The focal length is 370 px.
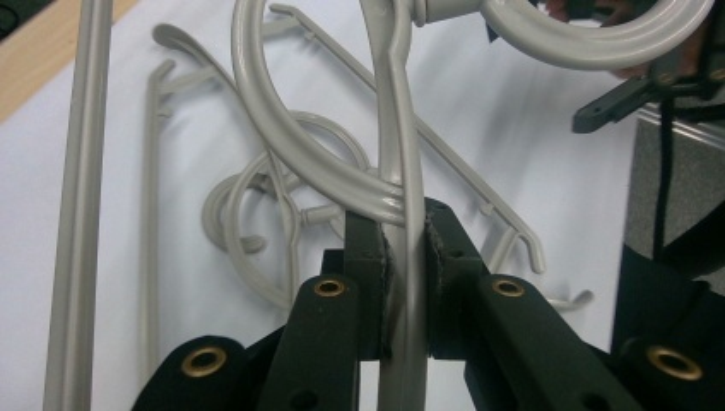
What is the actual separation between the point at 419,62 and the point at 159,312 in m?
0.315

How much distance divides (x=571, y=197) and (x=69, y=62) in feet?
1.624

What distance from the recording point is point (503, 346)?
5.8 centimetres

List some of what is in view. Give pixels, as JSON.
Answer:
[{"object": "grey plastic hanger", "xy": [402, 213]}]

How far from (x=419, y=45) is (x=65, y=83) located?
33.3 cm

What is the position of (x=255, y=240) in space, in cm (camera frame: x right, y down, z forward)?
(-8.0, 2.6, 27.8)

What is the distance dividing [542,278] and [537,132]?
0.139 m

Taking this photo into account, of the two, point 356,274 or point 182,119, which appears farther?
point 182,119

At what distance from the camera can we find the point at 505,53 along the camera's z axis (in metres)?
0.384

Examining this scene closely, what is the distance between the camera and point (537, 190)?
1.048ft

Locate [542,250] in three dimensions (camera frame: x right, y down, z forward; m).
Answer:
(0.145, 0.036, 0.297)

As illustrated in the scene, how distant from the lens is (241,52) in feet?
0.330

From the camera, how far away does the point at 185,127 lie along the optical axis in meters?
0.319

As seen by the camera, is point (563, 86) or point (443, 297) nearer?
point (443, 297)

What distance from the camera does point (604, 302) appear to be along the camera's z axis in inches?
11.15

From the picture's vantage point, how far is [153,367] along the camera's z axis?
23.9 centimetres

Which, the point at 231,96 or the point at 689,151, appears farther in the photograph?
the point at 689,151

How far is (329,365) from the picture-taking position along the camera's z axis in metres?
0.052
